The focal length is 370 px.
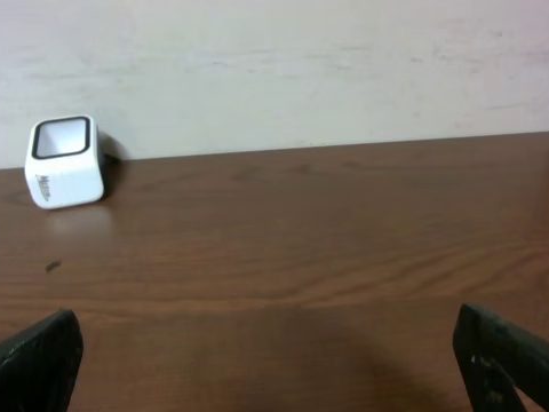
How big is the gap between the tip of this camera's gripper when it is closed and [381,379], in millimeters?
200

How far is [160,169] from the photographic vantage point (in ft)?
1.830

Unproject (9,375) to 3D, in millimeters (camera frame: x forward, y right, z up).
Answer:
(68, -50, -32)

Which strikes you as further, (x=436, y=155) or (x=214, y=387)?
(x=436, y=155)

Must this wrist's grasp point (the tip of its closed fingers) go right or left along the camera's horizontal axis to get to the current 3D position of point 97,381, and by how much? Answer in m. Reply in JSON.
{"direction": "left", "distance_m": 0.124}

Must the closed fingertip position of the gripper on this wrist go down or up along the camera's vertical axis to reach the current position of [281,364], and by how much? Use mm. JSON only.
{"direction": "down", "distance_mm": 81}

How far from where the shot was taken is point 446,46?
1.797 ft

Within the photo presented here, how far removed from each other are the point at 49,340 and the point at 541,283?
0.384m

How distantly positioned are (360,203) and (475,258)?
5.47 inches

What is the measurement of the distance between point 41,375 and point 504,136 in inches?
28.10

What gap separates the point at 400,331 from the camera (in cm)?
29.3

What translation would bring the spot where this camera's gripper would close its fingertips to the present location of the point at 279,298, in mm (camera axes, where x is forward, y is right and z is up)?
(232, 8, -46)

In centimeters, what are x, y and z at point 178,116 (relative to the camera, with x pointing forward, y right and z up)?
(56.7, -14.8, 13.9)

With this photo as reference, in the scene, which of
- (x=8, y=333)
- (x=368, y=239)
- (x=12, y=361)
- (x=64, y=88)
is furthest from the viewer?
(x=64, y=88)

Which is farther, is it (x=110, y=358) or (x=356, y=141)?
(x=356, y=141)

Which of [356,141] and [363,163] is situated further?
[356,141]

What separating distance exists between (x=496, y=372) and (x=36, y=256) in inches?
17.03

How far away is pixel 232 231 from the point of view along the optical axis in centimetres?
41.5

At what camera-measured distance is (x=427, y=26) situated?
1.743 ft

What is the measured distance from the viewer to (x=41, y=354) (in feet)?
0.255

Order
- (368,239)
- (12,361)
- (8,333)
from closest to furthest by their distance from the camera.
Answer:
(12,361), (8,333), (368,239)

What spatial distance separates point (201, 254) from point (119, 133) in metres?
0.303

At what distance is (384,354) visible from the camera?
10.84 inches

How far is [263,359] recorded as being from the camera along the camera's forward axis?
0.899 ft

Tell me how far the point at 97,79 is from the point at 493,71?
0.594 m

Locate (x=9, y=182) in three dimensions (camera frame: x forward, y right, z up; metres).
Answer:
(0.541, -0.400, 0.035)

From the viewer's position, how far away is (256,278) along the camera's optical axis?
0.350 meters
